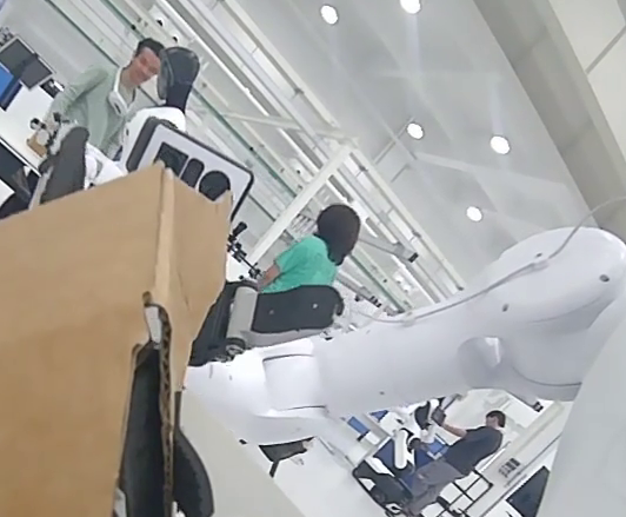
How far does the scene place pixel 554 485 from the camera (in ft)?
1.264

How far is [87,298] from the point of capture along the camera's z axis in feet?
0.331

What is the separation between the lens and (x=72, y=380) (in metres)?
0.083

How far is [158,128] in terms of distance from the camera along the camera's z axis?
1.015 ft

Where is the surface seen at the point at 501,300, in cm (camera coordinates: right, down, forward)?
(14.9, 3.7, 50.6)

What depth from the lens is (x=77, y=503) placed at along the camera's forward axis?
0.064 meters

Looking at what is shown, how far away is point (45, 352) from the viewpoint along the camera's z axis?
0.290ft

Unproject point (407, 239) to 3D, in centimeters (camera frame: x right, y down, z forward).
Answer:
(101.8, -17.4, 693.6)

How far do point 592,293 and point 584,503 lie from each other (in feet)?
0.571

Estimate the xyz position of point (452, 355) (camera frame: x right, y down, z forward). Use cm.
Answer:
(11.8, 8.4, 52.0)

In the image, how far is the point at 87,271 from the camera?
0.356 ft

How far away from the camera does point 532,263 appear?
513 mm

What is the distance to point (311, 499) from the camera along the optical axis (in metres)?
3.808
